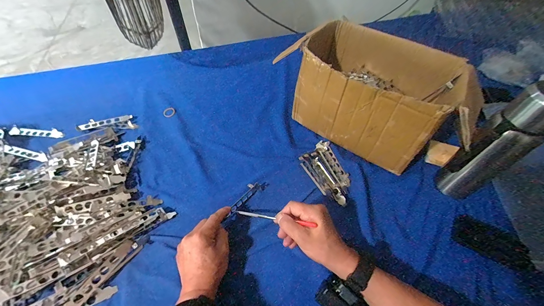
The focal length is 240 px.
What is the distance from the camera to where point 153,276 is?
0.408 metres

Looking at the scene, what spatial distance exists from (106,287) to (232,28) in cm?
105.4

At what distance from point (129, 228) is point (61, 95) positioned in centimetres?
54.3

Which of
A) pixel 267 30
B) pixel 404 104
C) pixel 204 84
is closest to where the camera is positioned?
pixel 404 104

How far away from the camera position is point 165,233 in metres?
0.451

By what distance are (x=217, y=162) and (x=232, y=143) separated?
0.213 ft

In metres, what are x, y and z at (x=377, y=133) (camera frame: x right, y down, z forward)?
(0.211, -0.039, 0.485)

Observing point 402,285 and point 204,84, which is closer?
point 402,285

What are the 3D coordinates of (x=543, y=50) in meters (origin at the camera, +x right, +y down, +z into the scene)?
(0.754, -0.285, 0.673)

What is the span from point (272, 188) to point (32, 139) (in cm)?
59.7

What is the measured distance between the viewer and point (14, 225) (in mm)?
424

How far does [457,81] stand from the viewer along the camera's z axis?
1.508ft

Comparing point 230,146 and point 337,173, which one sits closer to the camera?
point 337,173

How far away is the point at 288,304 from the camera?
39.1 centimetres

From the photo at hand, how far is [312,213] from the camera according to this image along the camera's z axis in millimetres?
374

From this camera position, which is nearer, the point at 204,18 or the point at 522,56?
the point at 522,56

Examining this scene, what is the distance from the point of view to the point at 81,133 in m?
0.591

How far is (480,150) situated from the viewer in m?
0.421

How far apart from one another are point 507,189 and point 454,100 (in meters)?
0.200

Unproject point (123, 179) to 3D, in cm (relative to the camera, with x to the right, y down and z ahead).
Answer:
(-31.2, 5.6, 50.9)

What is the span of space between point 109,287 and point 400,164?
58.1 centimetres

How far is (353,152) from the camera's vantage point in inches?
22.24

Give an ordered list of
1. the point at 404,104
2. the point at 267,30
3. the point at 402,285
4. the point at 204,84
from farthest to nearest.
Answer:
the point at 267,30
the point at 204,84
the point at 404,104
the point at 402,285
